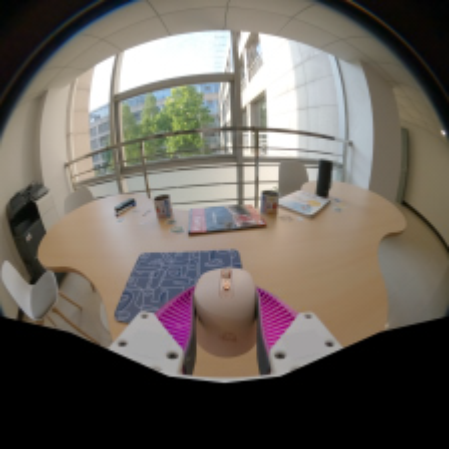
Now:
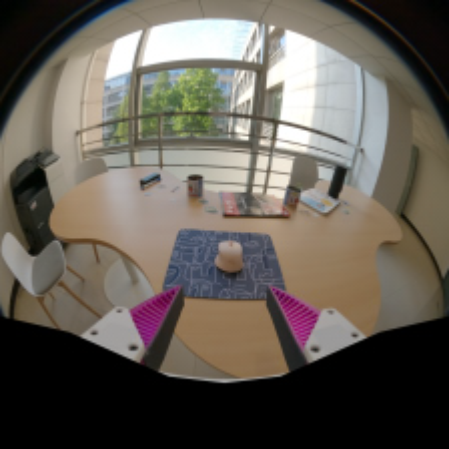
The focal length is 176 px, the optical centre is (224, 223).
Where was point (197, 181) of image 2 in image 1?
[163, 201]
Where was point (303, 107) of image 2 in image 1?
[288, 111]
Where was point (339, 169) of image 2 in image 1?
[324, 164]
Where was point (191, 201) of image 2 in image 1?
[160, 223]
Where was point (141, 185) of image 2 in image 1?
[116, 212]
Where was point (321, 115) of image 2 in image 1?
[306, 116]
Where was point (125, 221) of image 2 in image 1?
[95, 249]
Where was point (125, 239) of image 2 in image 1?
[92, 266]
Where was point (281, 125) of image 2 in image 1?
[262, 132]
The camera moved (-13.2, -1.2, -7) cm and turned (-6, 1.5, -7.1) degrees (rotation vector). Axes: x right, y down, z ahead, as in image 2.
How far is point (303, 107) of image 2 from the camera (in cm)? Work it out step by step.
In image 1: (288, 111)
Lens distortion: too large to triangulate
Depth ≈ 209.1 cm
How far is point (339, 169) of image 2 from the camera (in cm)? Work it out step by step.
In image 1: (324, 164)
Lens distortion: too large to triangulate
Depth ≈ 85.6 cm
